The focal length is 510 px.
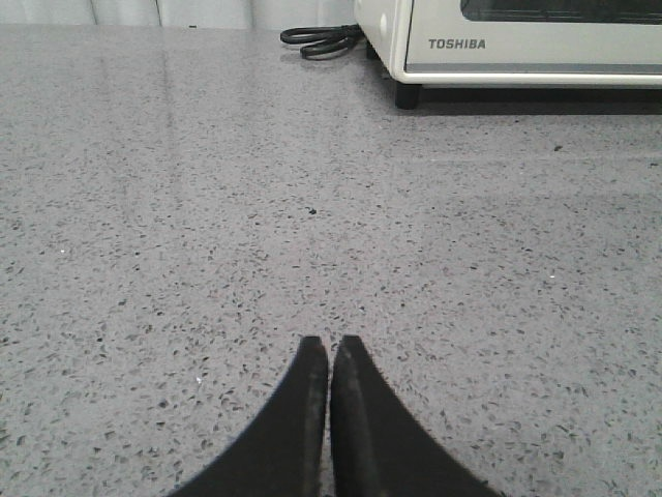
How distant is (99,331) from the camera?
0.191m

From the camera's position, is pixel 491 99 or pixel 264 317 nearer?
pixel 264 317

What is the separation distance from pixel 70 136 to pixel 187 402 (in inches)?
9.29

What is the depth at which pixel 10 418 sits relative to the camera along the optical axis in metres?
0.159

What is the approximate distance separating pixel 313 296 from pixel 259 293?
0.023 meters

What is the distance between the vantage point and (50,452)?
5.91 inches

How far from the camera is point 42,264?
0.222m

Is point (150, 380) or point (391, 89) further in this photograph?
point (391, 89)

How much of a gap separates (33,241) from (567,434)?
0.230 m

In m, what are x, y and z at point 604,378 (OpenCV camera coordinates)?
(0.095, 0.052, 0.180)

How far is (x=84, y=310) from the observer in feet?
0.655

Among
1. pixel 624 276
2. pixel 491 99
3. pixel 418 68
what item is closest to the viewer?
pixel 624 276

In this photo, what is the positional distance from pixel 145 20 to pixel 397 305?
53.0 cm

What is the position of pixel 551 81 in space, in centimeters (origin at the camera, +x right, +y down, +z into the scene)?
(15.0, -10.0, 35.0)

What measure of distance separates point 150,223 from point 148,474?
0.133 meters

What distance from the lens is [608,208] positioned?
0.273m

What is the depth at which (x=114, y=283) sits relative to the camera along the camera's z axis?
0.213 meters

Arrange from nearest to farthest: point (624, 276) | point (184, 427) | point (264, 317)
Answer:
point (184, 427)
point (264, 317)
point (624, 276)

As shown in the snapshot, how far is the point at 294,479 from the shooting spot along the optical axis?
6.3 cm

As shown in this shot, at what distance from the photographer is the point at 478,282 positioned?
222 mm

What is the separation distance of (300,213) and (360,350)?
0.542 ft

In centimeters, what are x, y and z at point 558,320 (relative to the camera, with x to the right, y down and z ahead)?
(9.0, 3.7, 20.3)
